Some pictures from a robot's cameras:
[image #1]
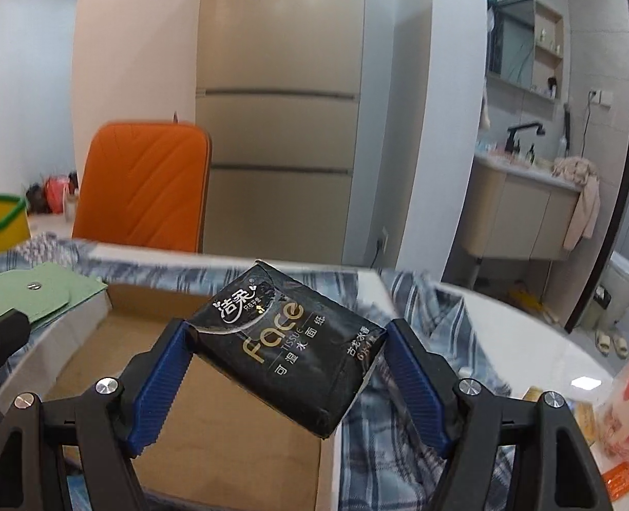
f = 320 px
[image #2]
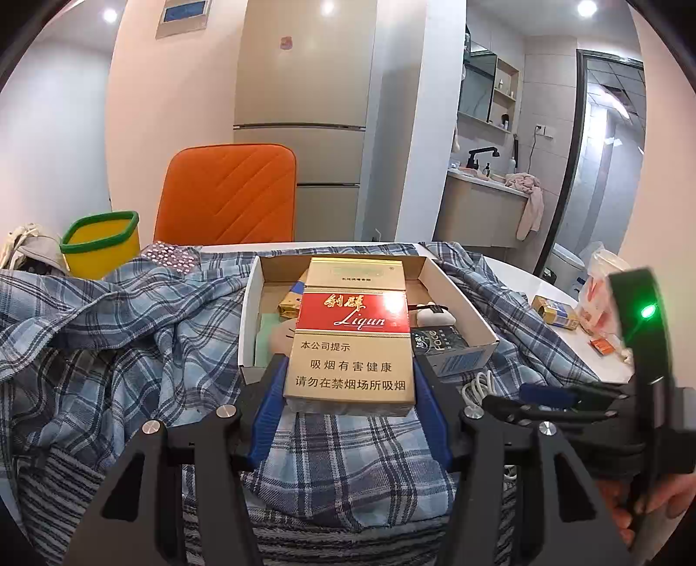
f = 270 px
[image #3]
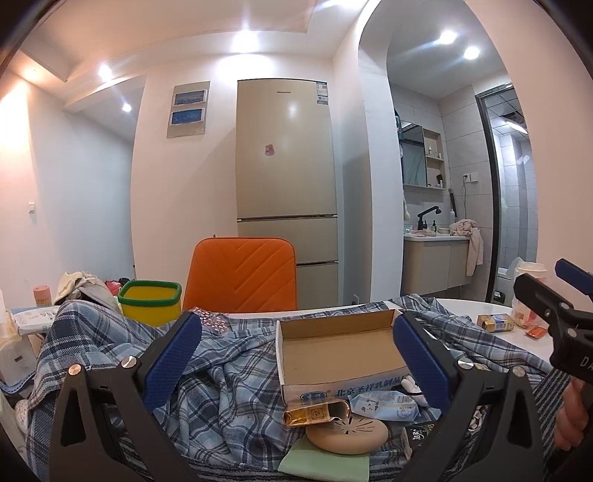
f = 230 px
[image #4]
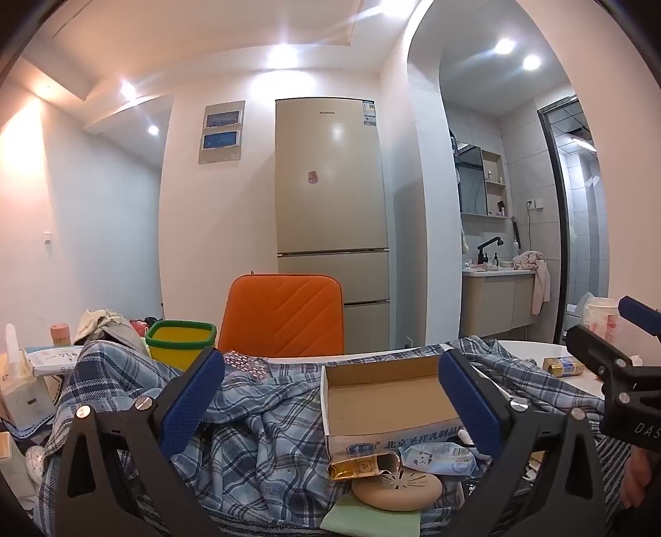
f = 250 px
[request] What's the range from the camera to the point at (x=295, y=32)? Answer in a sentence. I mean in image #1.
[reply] The picture puts the point at (x=295, y=32) at a depth of 78.1 cm.
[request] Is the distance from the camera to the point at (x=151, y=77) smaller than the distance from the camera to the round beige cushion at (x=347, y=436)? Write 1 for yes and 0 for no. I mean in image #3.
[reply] 0
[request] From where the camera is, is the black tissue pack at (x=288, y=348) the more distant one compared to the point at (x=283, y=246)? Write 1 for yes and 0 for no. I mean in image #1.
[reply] 0
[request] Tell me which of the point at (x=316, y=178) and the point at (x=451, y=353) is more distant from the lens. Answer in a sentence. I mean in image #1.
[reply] Of the point at (x=316, y=178) and the point at (x=451, y=353), the one with the larger depth is the point at (x=316, y=178).
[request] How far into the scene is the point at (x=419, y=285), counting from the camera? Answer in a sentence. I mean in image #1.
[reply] The depth of the point at (x=419, y=285) is 38.0 cm.
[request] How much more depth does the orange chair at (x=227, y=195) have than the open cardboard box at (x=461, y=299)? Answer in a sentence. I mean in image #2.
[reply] The orange chair at (x=227, y=195) is farther from the camera than the open cardboard box at (x=461, y=299) by 18.7 cm.
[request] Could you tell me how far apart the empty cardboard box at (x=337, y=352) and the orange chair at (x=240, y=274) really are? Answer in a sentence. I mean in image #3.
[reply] distance from the empty cardboard box at (x=337, y=352) to the orange chair at (x=240, y=274) is roughly 37.3 cm
